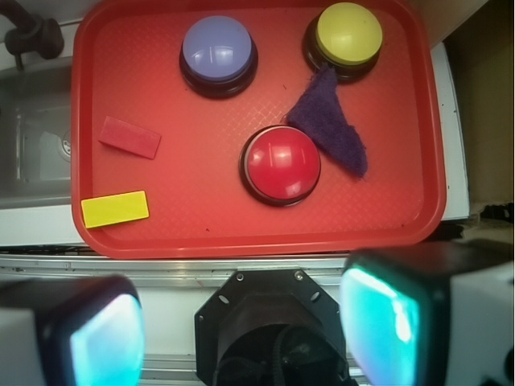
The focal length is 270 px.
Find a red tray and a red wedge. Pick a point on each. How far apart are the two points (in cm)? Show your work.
Red tray: pixel (418, 161), depth ~ 29.6 cm
Red wedge: pixel (129, 137), depth ~ 28.4 cm
Offset in the image plane ~ 32.6 cm
Depth offset = 29.6 - 28.4 = 1.2 cm
Straight-line distance = sqrt(offset in the image plane**2 + depth offset**2) = sqrt(32.6**2 + 1.2**2) = 32.6 cm
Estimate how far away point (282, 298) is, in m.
0.250
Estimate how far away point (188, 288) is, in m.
0.283
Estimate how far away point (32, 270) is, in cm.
28.1
